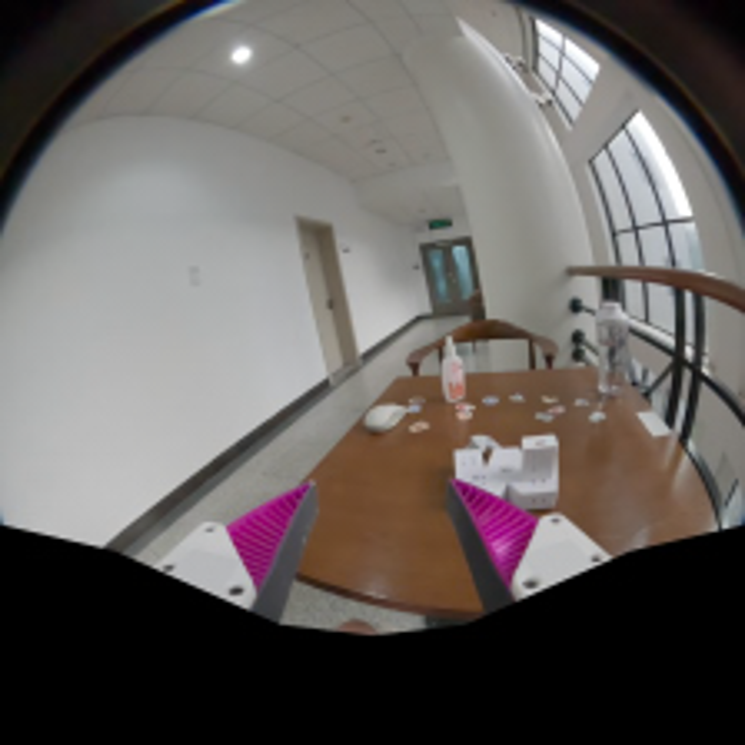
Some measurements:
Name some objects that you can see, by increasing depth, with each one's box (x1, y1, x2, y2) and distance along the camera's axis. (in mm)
1. clear plastic water bottle: [595, 303, 629, 396], 436 mm
2. white computer mouse: [363, 406, 406, 432], 596 mm
3. brown wooden chair: [406, 319, 559, 376], 1273 mm
4. beige door: [299, 223, 343, 376], 3622 mm

